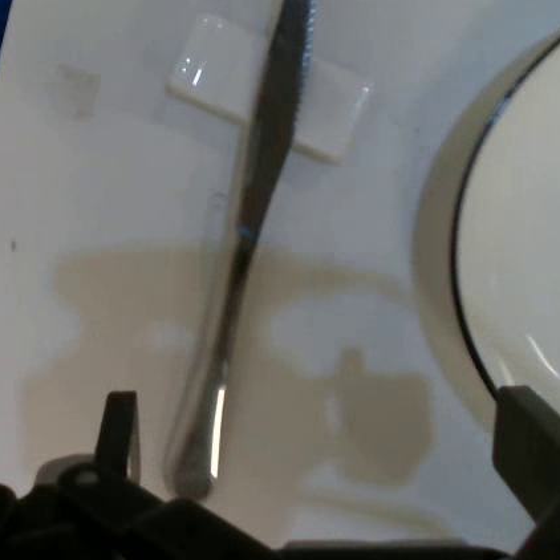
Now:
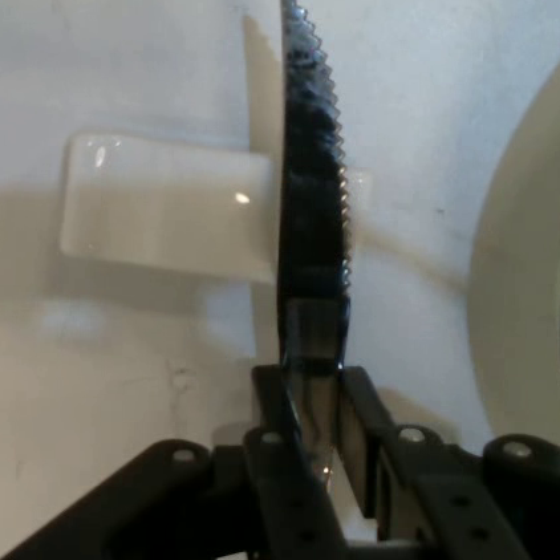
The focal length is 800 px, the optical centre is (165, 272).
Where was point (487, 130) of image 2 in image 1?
[464, 84]
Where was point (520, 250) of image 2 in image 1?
[465, 170]
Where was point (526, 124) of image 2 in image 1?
[490, 86]
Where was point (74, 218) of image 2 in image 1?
[182, 66]
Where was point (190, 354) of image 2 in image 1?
[229, 184]
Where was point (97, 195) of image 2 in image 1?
[200, 55]
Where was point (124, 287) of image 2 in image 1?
[200, 127]
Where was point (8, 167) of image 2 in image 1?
[152, 32]
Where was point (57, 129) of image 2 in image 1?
[190, 15]
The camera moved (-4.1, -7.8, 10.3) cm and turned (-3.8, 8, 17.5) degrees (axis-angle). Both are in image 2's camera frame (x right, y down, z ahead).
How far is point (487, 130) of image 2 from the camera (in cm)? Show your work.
Match in image 1: (464, 84)
Lens distortion: small
With the camera's turn undone = (464, 84) rotated by (3.8, -8, -17.5) degrees = (273, -28)
Parallax in x = 273 - 487 = -214 px
Pixels from centre = 273 - 165 = 108 px
Depth = (focal length · move right - pixels from centre · move ahead) / parallax = (800 · (-4.1) - 108 · 10.3) / (-214) = (-3280 - 1112.4) / (-214) = -4392.4 / (-214) = 20.5 cm
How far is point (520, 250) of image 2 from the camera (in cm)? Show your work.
Match in image 1: (465, 170)
Lens distortion: small
With the camera's turn undone = (465, 170) rotated by (3.8, -8, -17.5) degrees = (297, 54)
Parallax in x = 297 - 520 = -223 px
Pixels from centre = 297 - 165 = 132 px
Depth = (focal length · move right - pixels from centre · move ahead) / parallax = (800 · (-4.1) - 132 · 10.3) / (-223) = (-3280 - 1359.6) / (-223) = -4639.6 / (-223) = 20.8 cm
